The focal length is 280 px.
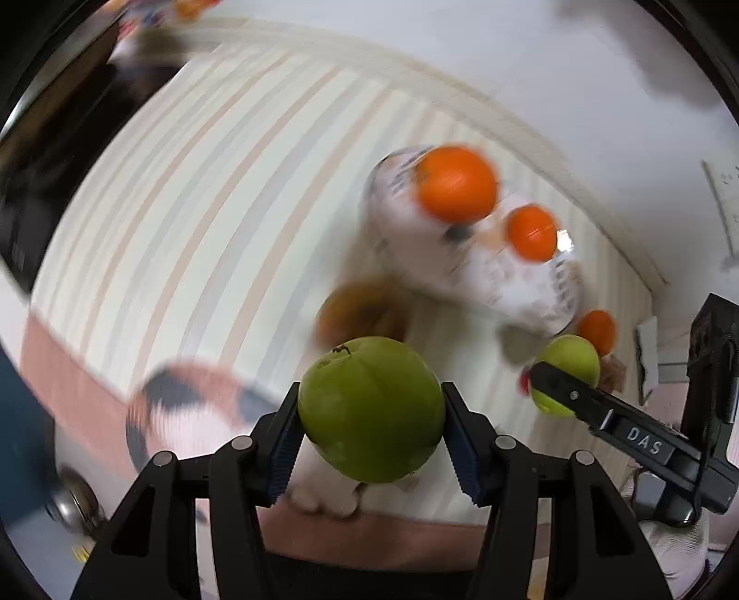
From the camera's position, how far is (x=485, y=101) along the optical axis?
0.925 feet

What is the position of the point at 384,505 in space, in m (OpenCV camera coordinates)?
(0.012, 0.183, 0.226)

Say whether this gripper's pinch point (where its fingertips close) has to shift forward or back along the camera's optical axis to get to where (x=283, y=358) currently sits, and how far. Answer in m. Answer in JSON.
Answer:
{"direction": "forward", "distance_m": 0.097}

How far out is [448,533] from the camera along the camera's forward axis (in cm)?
23.3

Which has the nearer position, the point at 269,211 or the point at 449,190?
the point at 449,190

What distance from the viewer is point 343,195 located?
261 millimetres

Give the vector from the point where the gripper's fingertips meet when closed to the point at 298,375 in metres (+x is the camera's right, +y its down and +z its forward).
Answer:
(-0.061, 0.018, 0.098)

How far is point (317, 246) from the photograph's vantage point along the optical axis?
24.8 cm

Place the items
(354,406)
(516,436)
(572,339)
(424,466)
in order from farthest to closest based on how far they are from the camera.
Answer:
(516,436)
(424,466)
(572,339)
(354,406)

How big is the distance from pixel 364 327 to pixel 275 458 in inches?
4.81

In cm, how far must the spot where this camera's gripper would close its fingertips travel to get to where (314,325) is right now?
12.0

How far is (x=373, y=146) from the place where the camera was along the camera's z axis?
278 millimetres

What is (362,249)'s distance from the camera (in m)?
0.257

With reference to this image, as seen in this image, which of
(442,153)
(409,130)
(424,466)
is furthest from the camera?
(409,130)

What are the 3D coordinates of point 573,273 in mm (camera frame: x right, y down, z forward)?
(252, -49, 286)

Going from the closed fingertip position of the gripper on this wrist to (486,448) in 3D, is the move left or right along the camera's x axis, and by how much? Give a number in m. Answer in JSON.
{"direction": "right", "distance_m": 0.037}

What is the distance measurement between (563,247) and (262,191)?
13.98 inches

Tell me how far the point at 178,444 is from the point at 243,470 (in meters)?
0.196

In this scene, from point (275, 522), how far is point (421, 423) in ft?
0.710

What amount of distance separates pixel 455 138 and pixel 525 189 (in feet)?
0.397

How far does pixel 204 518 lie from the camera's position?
0.183 metres

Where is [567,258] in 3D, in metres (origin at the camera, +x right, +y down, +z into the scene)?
(0.247, -0.068, 0.291)

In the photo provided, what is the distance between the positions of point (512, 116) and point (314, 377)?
0.410 metres

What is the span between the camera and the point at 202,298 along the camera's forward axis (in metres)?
0.217

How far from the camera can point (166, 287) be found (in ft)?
0.687

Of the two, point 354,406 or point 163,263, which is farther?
point 163,263

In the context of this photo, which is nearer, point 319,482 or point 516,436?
point 319,482
